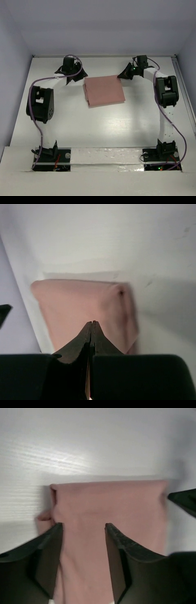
**Could you estimate how far the cloth at pixel (109,506) is from the fingertips of the gripper?**
Approx. 123 mm

